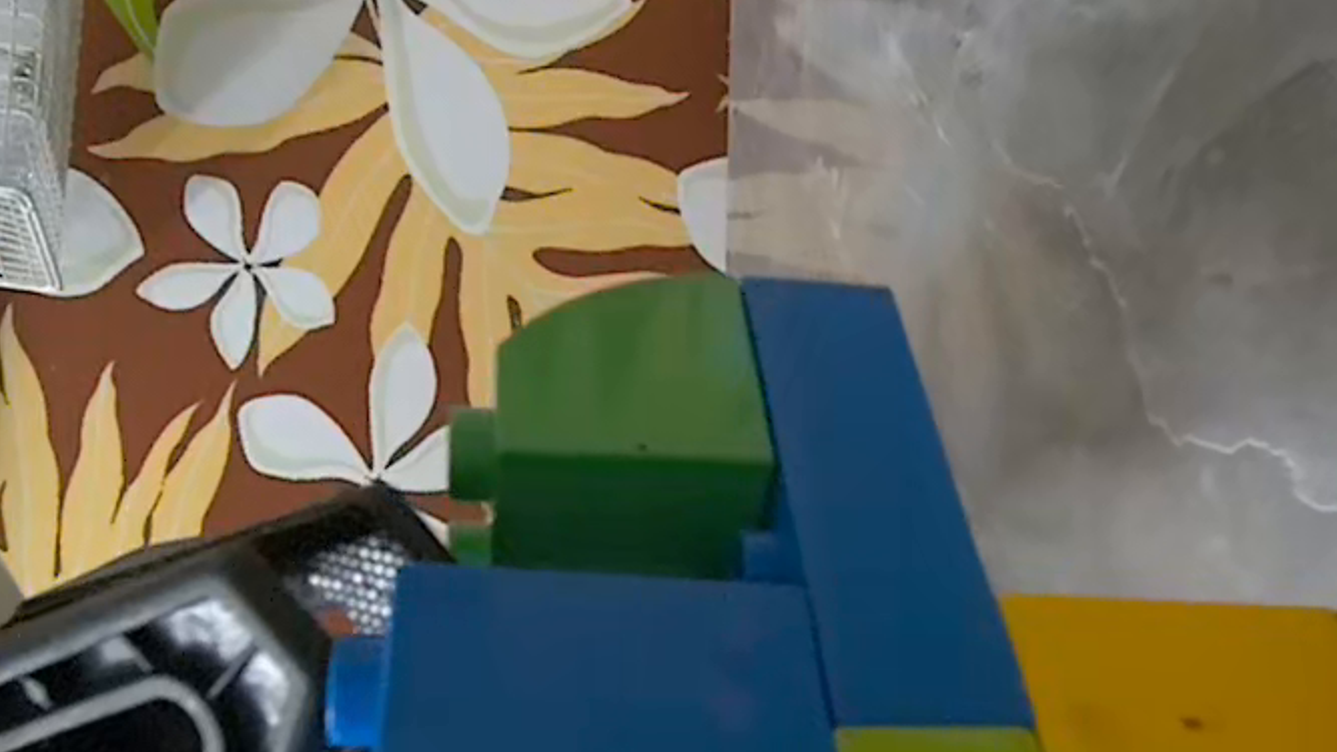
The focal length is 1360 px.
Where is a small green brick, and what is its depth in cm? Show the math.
Position in the image: (616, 458)
Endpoints: (452, 426), (766, 426)
Size in the image = 766 - 452 = 314 px
Real size ≈ 3.3 cm
Depth = focal length × real size / size in the image = 1360 × 3.3 / 314 = 14.3 cm
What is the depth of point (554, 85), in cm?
77.1
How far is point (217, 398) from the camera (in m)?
0.715
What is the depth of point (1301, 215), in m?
0.216
